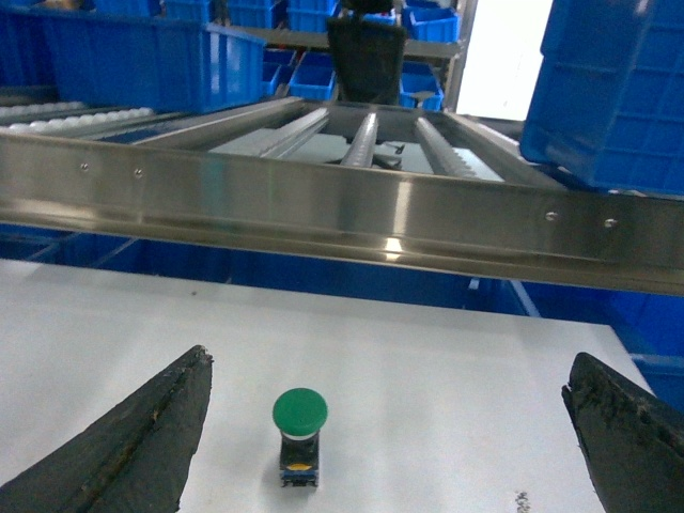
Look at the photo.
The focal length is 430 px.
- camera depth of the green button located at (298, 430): 28 cm
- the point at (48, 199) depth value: 43 cm
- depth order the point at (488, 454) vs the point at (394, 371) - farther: the point at (394, 371)
